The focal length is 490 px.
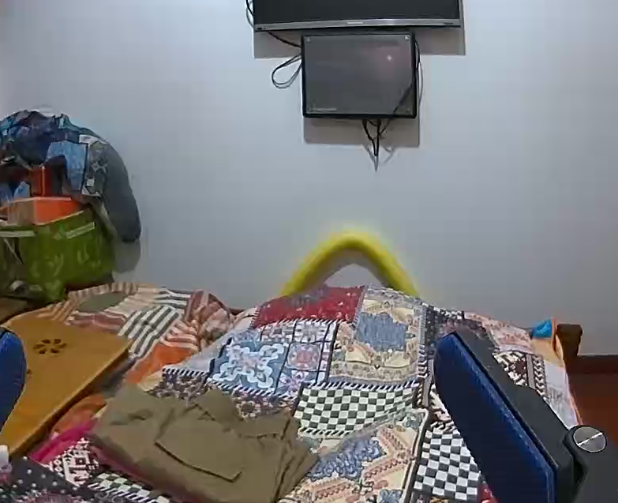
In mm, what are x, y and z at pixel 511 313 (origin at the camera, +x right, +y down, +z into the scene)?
(786, 250, 1761)

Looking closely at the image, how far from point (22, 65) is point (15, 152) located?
553 millimetres

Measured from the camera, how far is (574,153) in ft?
5.063

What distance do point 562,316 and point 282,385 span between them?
4.468 ft

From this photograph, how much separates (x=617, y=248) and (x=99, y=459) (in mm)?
1799

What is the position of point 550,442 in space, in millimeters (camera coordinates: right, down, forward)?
(49, 39, 84)

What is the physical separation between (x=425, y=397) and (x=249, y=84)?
1356mm

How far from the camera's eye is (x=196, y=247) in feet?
6.346

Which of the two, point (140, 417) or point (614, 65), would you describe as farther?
point (614, 65)

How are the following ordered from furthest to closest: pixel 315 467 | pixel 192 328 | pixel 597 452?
pixel 192 328
pixel 315 467
pixel 597 452

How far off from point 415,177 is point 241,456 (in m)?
1.294

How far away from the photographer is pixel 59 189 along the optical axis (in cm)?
170.0

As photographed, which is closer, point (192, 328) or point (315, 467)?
point (315, 467)

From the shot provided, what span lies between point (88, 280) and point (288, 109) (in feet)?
3.391

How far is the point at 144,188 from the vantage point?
1.911 metres

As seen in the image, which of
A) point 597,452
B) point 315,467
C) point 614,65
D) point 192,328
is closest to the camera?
point 597,452

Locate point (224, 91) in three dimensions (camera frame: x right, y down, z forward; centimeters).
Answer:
(-30.8, -59.5, 173.8)

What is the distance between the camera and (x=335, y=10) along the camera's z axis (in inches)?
59.61

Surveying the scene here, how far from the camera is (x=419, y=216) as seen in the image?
1.728 m

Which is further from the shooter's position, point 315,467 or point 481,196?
point 481,196

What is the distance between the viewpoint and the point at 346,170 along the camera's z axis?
1.734 m

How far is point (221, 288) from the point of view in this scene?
1.965 meters

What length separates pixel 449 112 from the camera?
1.600 m
